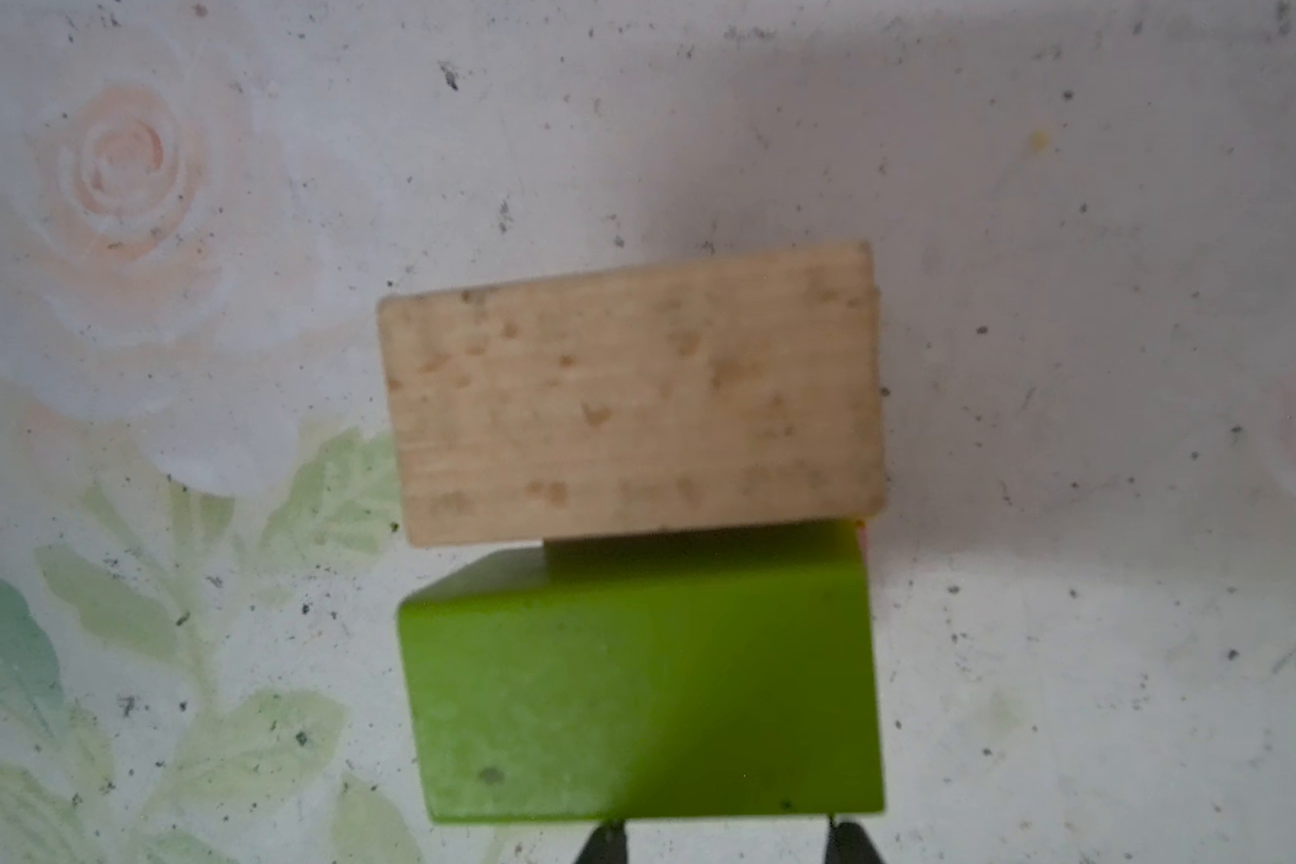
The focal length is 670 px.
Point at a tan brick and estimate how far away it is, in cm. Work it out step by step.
Position in the image: (635, 394)
Edges: (390, 413), (880, 379)
Span in the image = sqrt((880 - 390)^2 + (413 - 379)^2) = 491 px
True span ≈ 5.9 cm
Distance = focal length * true span / span in the image = 670 * 5.9 / 491 = 8.1 cm
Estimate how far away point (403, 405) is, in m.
0.08
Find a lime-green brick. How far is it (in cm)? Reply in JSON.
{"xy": [635, 684], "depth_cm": 8.2}
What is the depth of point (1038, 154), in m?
0.14
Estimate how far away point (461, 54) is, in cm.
14.9
